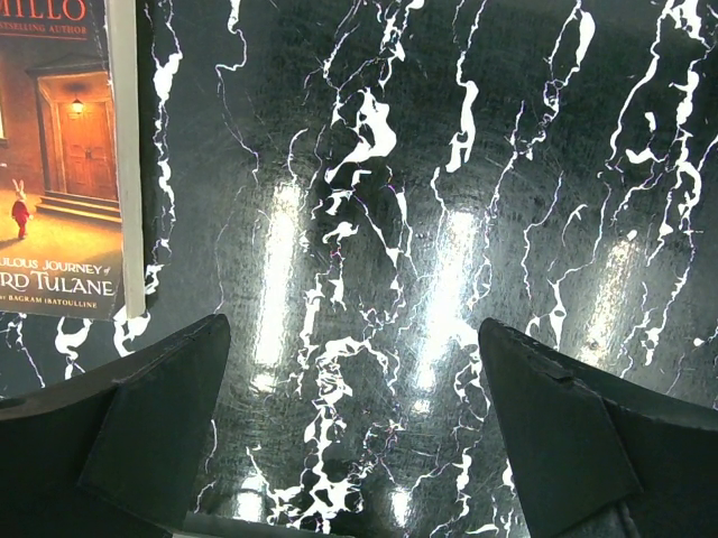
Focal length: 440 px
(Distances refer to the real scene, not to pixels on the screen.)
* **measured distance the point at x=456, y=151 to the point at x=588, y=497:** 21.5 cm.
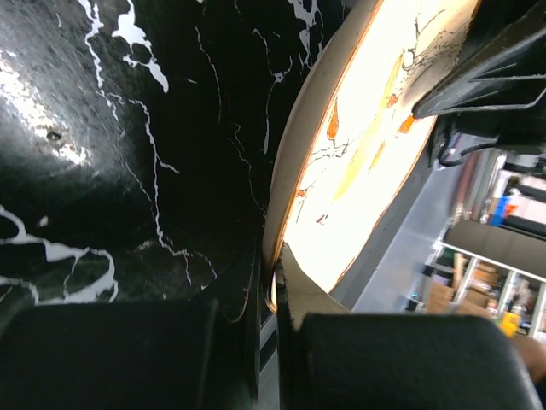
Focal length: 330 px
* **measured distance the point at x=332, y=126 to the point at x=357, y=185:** 7.8 cm.
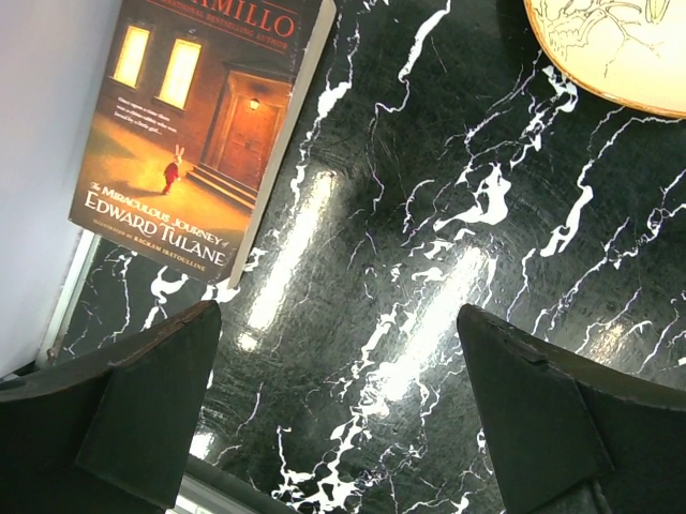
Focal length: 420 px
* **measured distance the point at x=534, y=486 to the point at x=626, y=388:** 3.3 cm.
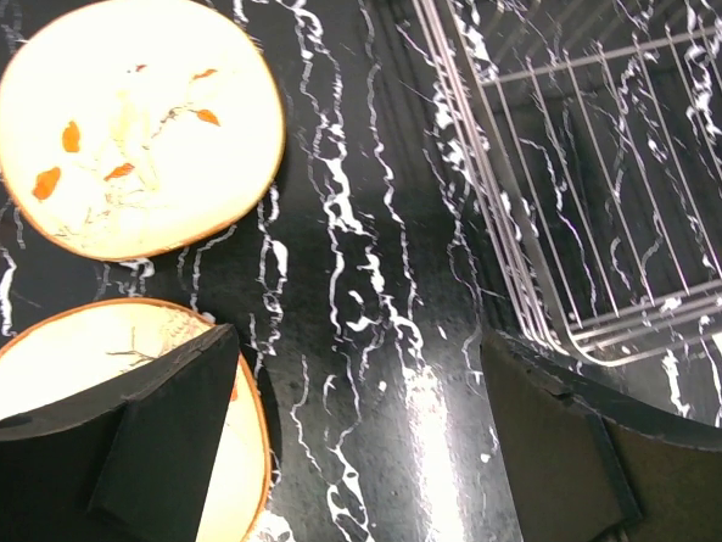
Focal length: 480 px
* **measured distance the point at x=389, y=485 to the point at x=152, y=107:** 32.9 cm.
